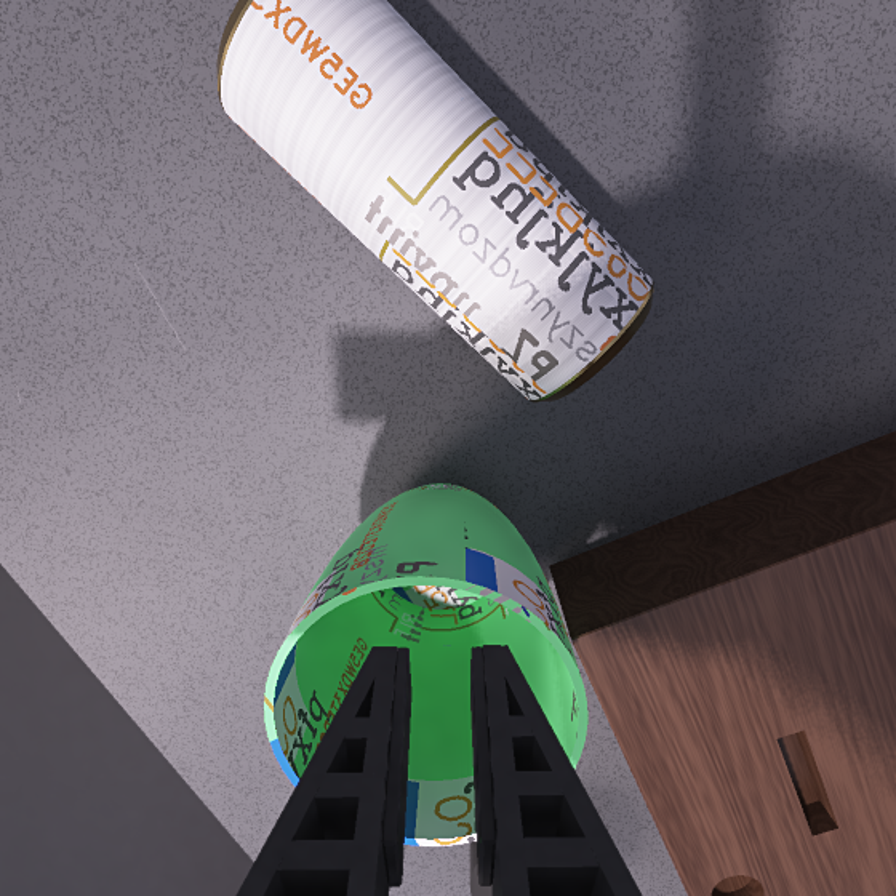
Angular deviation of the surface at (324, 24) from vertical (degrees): 74°
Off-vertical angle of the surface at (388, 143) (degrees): 86°
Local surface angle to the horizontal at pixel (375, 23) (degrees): 41°
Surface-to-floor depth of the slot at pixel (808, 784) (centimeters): 1.2 cm
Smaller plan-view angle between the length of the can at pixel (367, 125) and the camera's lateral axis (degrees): 43°
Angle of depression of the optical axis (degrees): 74°
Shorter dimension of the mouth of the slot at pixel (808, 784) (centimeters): 1.0 cm
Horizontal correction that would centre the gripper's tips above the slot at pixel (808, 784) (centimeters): 16.0 cm
